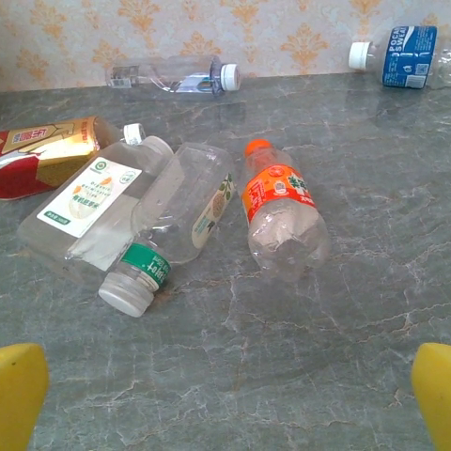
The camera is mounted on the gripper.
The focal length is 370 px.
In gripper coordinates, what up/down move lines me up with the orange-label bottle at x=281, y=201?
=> 4 cm down.
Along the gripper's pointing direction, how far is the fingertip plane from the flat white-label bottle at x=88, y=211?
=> 23 cm.
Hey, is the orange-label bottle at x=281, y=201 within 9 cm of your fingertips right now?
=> No.
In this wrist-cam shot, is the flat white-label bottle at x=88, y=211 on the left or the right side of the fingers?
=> Left.
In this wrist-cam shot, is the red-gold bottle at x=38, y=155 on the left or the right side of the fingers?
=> Left.
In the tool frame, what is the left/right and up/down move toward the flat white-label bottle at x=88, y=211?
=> 12 cm left, then 6 cm down.
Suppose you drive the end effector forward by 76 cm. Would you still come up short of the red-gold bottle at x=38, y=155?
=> No.
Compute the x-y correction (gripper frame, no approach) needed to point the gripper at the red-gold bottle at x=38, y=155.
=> 20 cm left, then 3 cm down.
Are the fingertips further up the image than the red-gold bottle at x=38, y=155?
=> No.
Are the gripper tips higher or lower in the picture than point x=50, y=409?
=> Higher.
